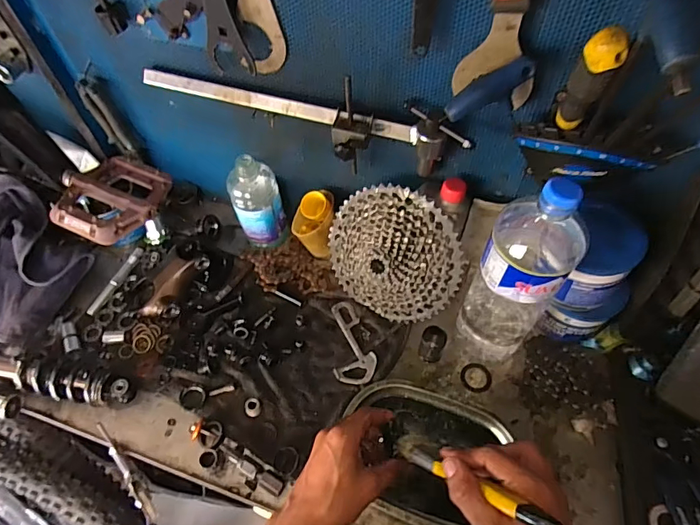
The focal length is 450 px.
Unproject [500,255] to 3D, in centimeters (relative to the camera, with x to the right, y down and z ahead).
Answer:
(14.8, -0.7, 44.8)

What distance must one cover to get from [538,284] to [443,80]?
0.769 feet

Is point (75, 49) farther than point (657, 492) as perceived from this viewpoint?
Yes

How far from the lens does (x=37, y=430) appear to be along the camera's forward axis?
32.02 inches

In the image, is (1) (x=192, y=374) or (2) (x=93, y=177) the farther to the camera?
(1) (x=192, y=374)

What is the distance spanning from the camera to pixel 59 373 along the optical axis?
1.923ft

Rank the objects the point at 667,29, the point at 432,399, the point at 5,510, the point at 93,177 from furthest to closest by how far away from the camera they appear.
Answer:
the point at 5,510 > the point at 432,399 > the point at 93,177 > the point at 667,29

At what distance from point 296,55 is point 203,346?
412 mm

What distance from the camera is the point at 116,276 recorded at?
70.7 cm

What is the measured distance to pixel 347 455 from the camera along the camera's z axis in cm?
42.8

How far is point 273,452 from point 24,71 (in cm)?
67.3

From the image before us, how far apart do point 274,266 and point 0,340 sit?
417mm

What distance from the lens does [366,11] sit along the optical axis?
0.466 metres

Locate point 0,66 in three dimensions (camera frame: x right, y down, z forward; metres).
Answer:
(-0.508, -0.284, 0.633)

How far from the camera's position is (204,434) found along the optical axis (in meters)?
0.578

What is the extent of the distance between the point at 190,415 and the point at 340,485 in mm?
276

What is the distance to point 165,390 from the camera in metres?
0.609

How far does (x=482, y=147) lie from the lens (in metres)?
0.552

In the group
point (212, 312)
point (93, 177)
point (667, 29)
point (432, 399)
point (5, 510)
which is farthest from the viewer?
point (5, 510)

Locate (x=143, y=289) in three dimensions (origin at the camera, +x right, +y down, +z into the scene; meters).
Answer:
(-0.323, 0.043, 0.687)

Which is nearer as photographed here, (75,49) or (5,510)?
(75,49)

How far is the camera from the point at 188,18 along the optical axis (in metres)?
0.490

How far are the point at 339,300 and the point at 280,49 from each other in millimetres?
351
